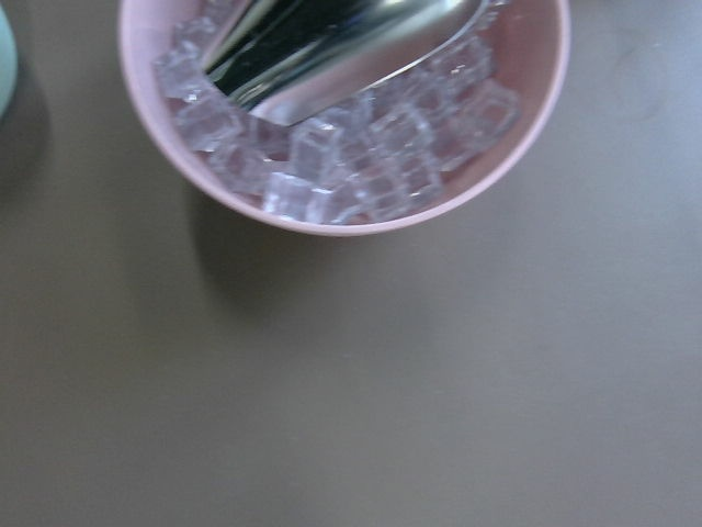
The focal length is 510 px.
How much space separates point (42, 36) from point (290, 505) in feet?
1.066

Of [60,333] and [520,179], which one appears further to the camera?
[520,179]

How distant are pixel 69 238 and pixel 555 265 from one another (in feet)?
0.961

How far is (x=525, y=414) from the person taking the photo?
0.296m

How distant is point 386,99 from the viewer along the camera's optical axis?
259 millimetres

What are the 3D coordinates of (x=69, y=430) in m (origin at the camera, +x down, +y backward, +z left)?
(0.094, -0.282, 0.158)

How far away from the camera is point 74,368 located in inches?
11.33

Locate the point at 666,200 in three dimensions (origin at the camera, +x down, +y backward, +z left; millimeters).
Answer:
(-39, -322, -200)

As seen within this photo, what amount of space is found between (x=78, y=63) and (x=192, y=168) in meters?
0.172

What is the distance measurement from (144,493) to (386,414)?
14.1cm

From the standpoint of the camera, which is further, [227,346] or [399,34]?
[227,346]

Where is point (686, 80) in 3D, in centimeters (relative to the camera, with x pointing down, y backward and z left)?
(-12.1, -33.7, -22.3)

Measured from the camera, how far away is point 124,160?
0.310m

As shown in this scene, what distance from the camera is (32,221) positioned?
11.83 inches

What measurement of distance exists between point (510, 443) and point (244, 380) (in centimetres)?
15.8

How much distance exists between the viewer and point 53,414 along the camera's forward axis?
283 millimetres

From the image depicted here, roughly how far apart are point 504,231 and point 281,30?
0.572 feet

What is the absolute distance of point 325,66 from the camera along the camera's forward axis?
0.766ft

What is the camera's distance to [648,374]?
30.3 centimetres

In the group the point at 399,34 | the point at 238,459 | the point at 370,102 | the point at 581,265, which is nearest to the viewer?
the point at 399,34

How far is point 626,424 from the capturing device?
298 mm

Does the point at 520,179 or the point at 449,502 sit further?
the point at 520,179

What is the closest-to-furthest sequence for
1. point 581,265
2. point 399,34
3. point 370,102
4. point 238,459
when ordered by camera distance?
point 399,34 < point 370,102 < point 238,459 < point 581,265
